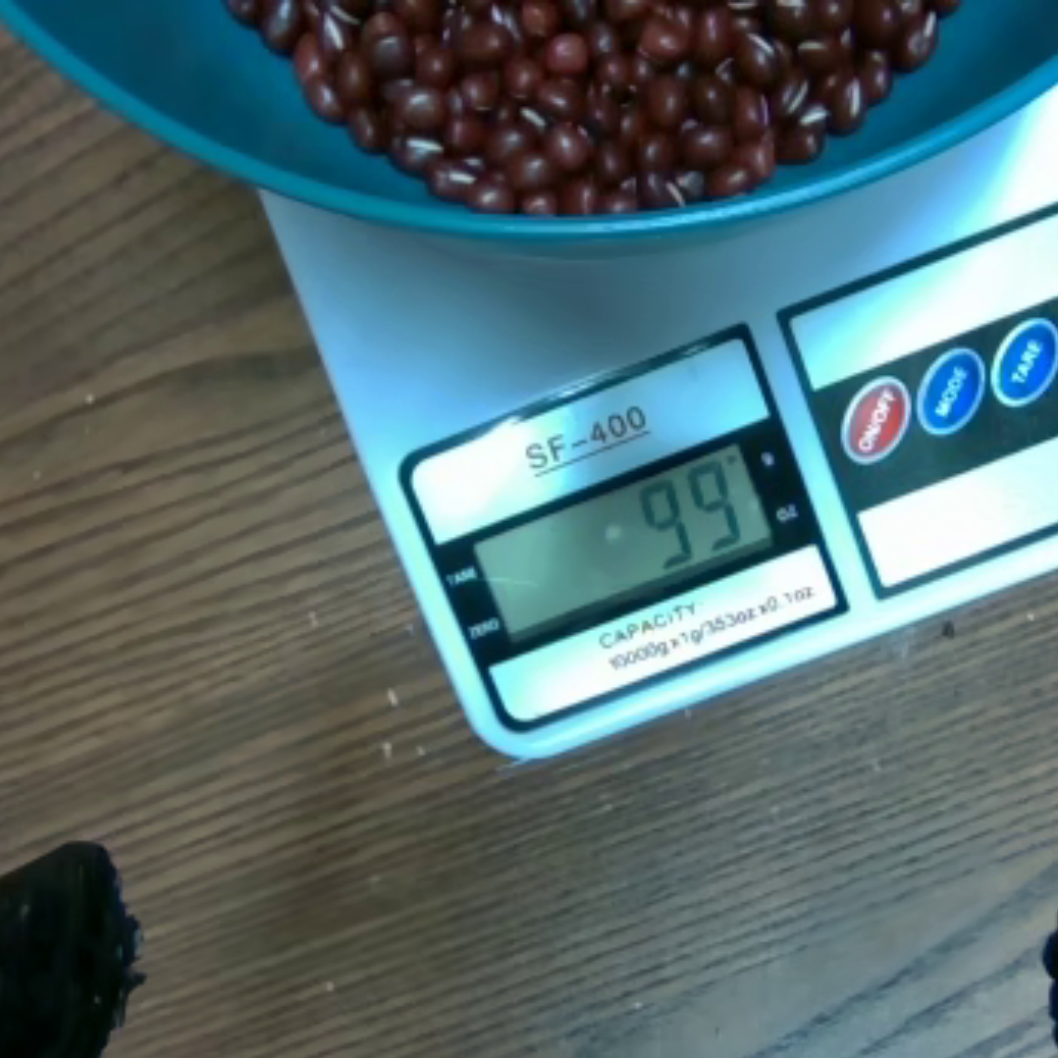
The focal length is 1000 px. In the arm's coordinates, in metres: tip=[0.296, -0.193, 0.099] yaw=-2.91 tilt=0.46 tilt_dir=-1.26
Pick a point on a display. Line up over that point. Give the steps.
Display: pixel (600, 551)
Going straight down, the gripper lands at: (629, 735)
Error right in the image: about -0.005 m
Error up in the image: about 0.034 m
Image right, in the arm's axes = (cos(yaw), sin(yaw)) = (cos(-2.91), sin(-2.91)) = (-0.973, -0.230)
Image up, in the arm's axes = (-sin(yaw), cos(yaw)) = (0.230, -0.973)
Move = error right * image right + error up * image up = -0.005 * (-0.973, -0.230) + 0.034 * (0.230, -0.973) = (0.013, -0.032) m
Goal = tip + move = (0.296, -0.193) + (0.013, -0.032) = (0.309, -0.225) m
Distance to move = sqrt(0.013^2 + (-0.032)^2) = 0.035 m
Lined up before moving (within 0.02 m)? 0.035 >= 0.02, so no
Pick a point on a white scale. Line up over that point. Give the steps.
White scale: pixel (738, 444)
Going straight down, the gripper lands at: (629, 735)
Error right in the image: about 0.019 m
Error up in the image: about 0.054 m
Image right, in the arm's axes = (cos(yaw), sin(yaw)) = (cos(-2.91), sin(-2.91)) = (-0.973, -0.230)
Image up, in the arm's axes = (-sin(yaw), cos(yaw)) = (0.230, -0.973)
Move = error right * image right + error up * image up = 0.019 * (-0.973, -0.230) + 0.054 * (0.230, -0.973) = (-0.006, -0.057) m
Goal = tip + move = (0.296, -0.193) + (-0.006, -0.057) = (0.290, -0.250) m
Distance to move = sqrt((-0.006)^2 + (-0.057)^2) = 0.057 m
Lined up before moving (within 0.02 m)? 0.057 >= 0.02, so no
